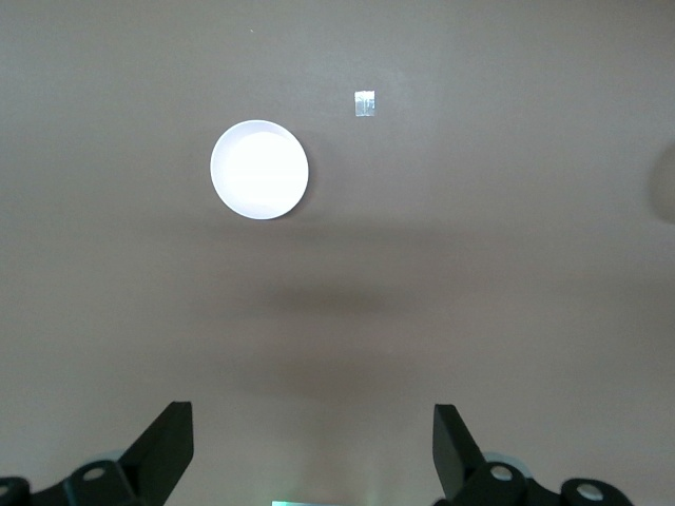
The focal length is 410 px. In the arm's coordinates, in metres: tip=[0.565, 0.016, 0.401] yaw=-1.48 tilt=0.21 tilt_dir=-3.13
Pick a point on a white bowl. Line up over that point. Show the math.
White bowl: pixel (258, 160)
Going straight down, the gripper lands at: (337, 215)
Error right in the image ≈ -0.101 m
Error up in the image ≈ 0.077 m
Image right, in the arm's axes = (cos(yaw), sin(yaw)) = (cos(-1.48), sin(-1.48)) = (0.091, -0.996)
Image up, in the arm's axes = (-sin(yaw), cos(yaw)) = (0.996, 0.091)
Move = error right × image right + error up × image up = -0.101 × (0.091, -0.996) + 0.077 × (0.996, 0.091) = (0.068, 0.108) m
New position = tip + move = (0.565, 0.016) + (0.068, 0.108) = (0.633, 0.124) m
Length of the move = √(0.068² + 0.108²) = 0.128 m
Lined up before moving (within 0.02 m)? 0.128 ≥ 0.02, so no
